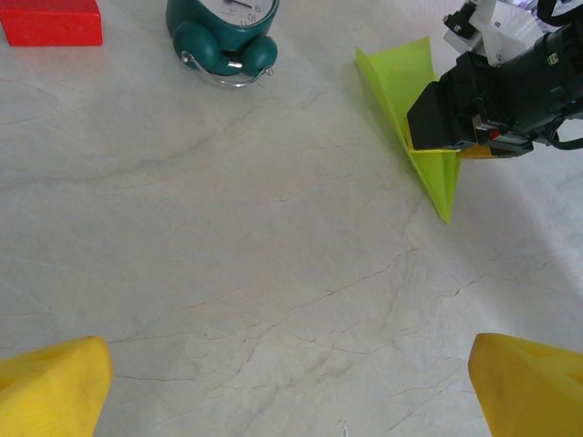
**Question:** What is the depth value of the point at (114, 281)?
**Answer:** about 21.4 centimeters

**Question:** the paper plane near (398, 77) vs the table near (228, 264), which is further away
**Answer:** the paper plane

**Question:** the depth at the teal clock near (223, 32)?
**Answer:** about 26.6 centimeters

